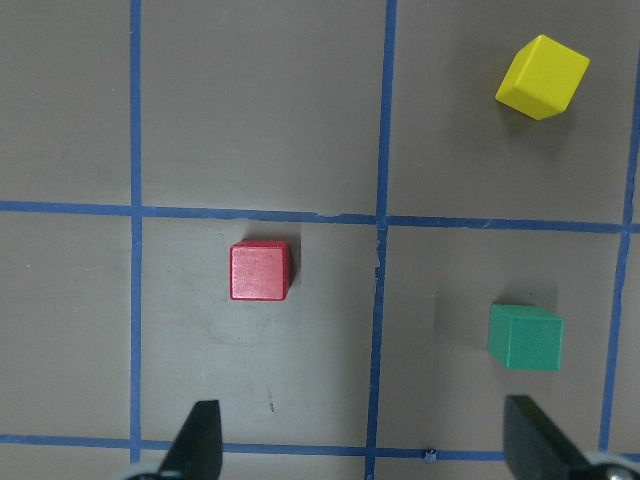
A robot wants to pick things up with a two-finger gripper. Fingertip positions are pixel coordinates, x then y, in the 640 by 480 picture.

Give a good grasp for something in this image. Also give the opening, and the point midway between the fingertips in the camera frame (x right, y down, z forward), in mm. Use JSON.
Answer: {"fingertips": [[507, 291], [530, 376]], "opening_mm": 88, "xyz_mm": [189, 89, 446]}

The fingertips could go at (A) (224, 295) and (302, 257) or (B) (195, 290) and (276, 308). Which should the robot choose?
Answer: A

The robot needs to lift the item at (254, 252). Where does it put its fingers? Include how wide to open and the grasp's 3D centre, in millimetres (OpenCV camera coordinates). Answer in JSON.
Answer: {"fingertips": [[225, 267], [297, 268]], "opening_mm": 68, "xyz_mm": [-58, 24, 437]}

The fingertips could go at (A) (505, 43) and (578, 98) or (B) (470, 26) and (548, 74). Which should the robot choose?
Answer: A

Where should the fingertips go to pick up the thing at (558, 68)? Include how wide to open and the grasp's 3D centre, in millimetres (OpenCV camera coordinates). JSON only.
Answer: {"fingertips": [[491, 66], [577, 103]], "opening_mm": 86, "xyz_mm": [194, -144, 424]}

